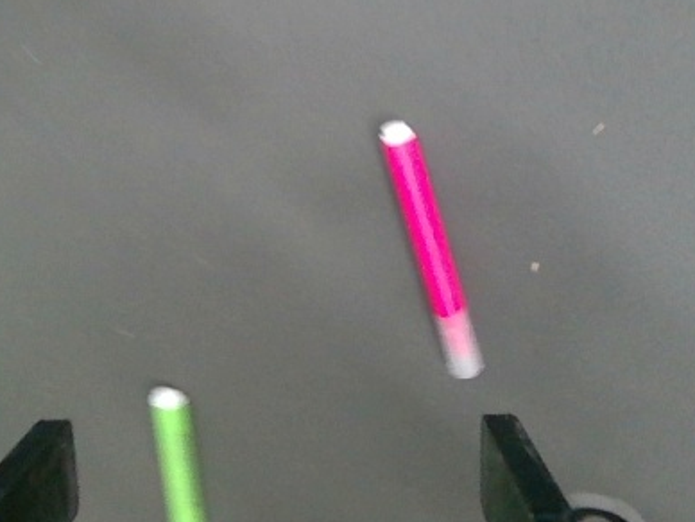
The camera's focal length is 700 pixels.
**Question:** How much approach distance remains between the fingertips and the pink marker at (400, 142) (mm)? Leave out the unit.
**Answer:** 160

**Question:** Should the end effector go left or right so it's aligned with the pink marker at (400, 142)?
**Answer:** right

